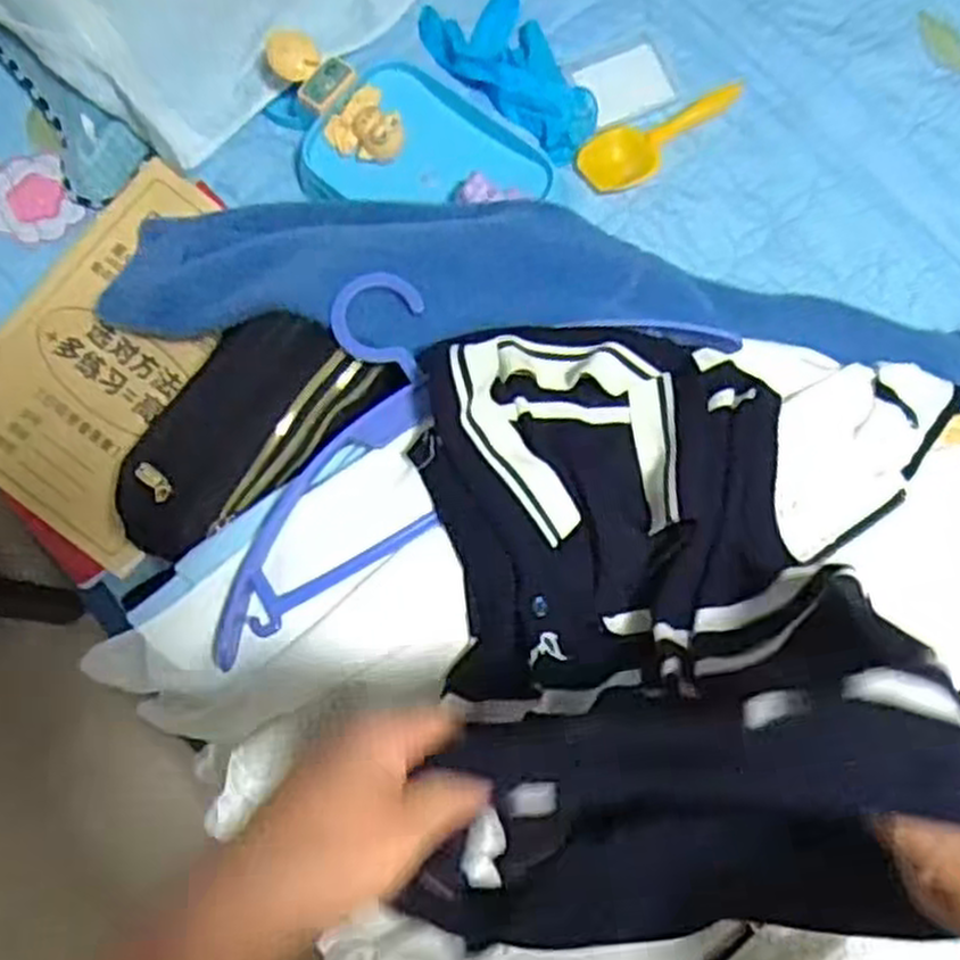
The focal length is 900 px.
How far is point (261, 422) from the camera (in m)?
0.59
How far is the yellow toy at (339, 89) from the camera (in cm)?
74.5
